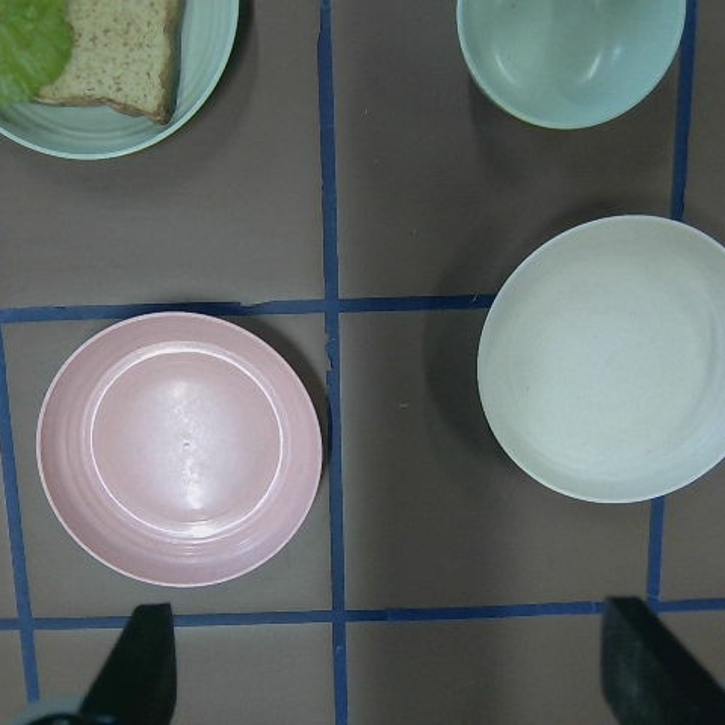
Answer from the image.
The pink plate at pixel (178,434) is roughly 0.205m across.
Along the camera's viewing axis, the pink plate at pixel (178,434) is 0.513m out.
